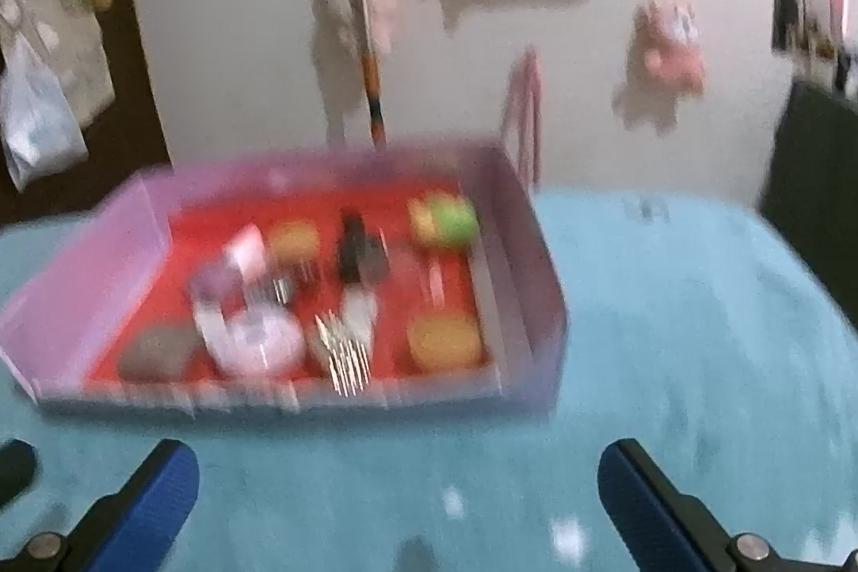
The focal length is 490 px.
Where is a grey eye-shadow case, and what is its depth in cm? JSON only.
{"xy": [156, 350], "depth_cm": 26.4}
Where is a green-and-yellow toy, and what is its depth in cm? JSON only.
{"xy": [441, 223], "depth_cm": 32.7}
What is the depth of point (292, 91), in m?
1.19
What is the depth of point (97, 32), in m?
0.89
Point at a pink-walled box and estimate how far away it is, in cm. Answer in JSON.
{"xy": [78, 301], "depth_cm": 30.2}
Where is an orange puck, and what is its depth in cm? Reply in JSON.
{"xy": [444, 340], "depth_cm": 25.5}
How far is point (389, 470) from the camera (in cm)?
21.6
